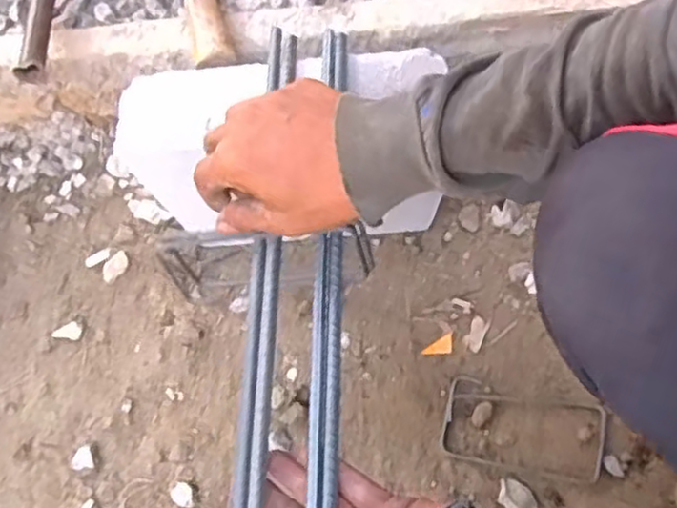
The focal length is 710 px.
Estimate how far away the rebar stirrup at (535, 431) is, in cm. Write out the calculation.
Opposite edges: (443, 418), (606, 452)
Physical span ≈ 15.0 cm
Span in pixels = sqrt((606 - 443)^2 + (452 - 418)^2) = 167 px
Depth = focal length * physical span / span in pixels = 710 * 15.0 / 167 = 63.8 cm
